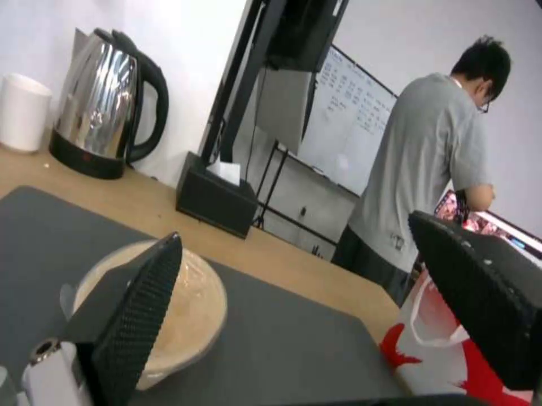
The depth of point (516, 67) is 3097 mm.
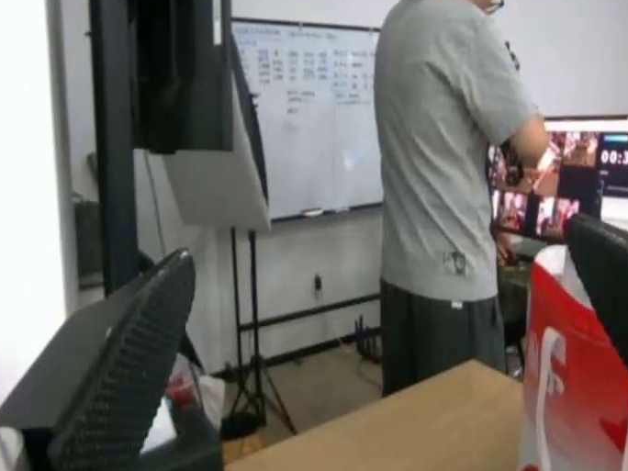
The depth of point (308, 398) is 2641 mm.
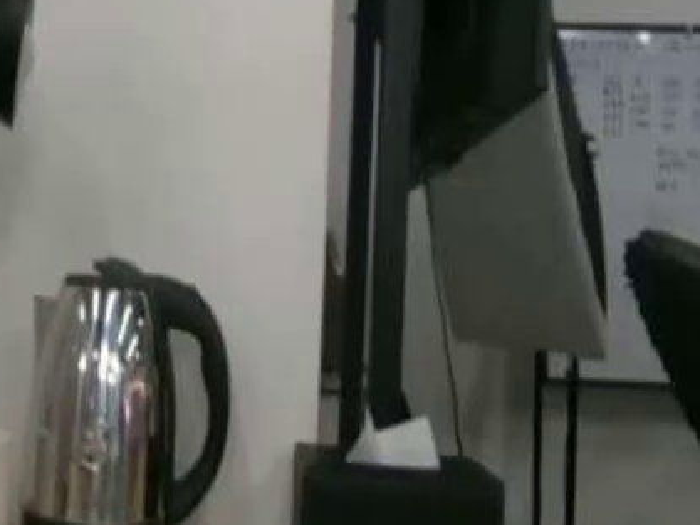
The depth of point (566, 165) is 1835 mm.
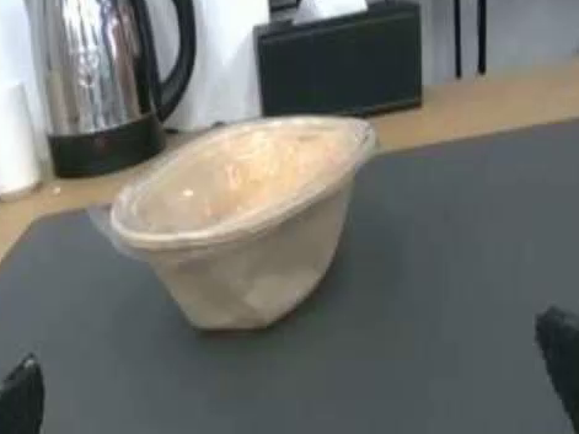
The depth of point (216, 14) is 860 mm.
